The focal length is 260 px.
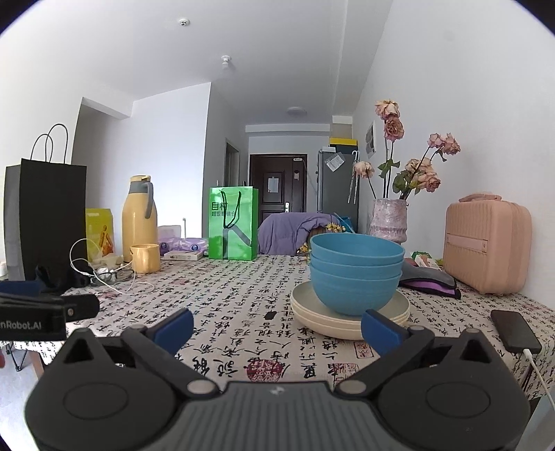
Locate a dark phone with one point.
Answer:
(515, 330)

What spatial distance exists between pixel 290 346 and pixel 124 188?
3.763m

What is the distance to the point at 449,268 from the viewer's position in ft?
2.202

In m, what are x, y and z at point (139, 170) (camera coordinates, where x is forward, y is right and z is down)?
(3.106, -1.926, -1.116)

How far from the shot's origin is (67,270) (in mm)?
483

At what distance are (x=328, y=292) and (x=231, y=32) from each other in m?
2.674

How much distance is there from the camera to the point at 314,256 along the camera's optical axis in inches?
14.45

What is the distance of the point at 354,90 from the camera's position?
9.089 feet

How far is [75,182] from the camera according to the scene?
21.32 inches

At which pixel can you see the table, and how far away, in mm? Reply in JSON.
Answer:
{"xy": [243, 333], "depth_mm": 358}

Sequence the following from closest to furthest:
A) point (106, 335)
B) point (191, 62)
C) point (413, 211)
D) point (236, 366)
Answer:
point (236, 366)
point (106, 335)
point (413, 211)
point (191, 62)

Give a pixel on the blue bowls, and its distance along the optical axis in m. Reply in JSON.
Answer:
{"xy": [356, 274], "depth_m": 0.320}

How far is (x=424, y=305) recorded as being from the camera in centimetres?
45.9

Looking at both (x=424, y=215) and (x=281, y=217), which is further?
(x=281, y=217)

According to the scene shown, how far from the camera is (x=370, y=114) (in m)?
2.400

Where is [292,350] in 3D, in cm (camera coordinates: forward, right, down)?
(31.1, 1.8, 12.7)

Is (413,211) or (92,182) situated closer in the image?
(413,211)

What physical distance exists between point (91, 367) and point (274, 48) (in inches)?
117.43

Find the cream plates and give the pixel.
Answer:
[347,321]

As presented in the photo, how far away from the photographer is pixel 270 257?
996 millimetres

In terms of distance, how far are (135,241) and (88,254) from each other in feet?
0.600
